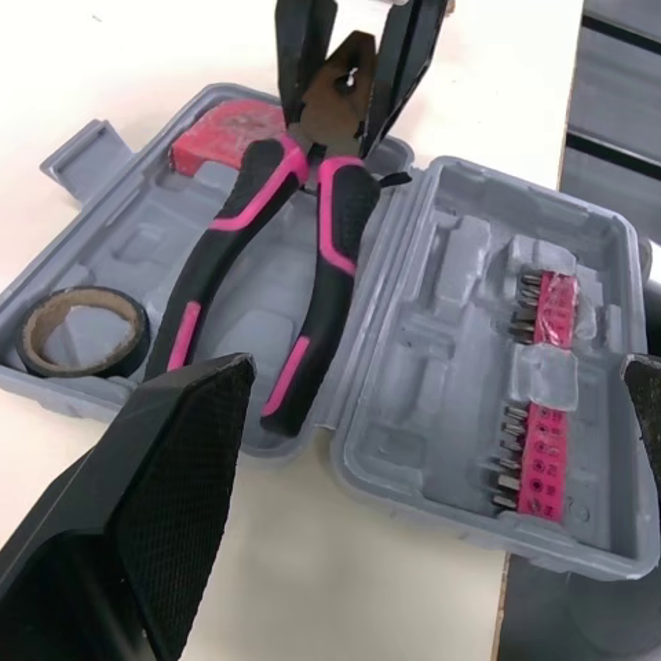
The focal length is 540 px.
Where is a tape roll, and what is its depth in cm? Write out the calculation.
Pixel: (48, 313)
Endpoints: (19, 331), (148, 331)
Size in pixels = 148 − 19 = 129 px
Real size ≈ 4.4 cm
Distance from the camera = focal length × real size ÷ size in pixels = 540 × 4.4 ÷ 129 = 18.4 cm
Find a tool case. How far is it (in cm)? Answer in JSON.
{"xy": [424, 375], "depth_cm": 22.1}
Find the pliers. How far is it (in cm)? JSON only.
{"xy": [342, 102], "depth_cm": 20.1}
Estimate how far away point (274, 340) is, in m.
0.218
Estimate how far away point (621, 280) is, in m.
0.276
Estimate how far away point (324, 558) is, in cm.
17.7
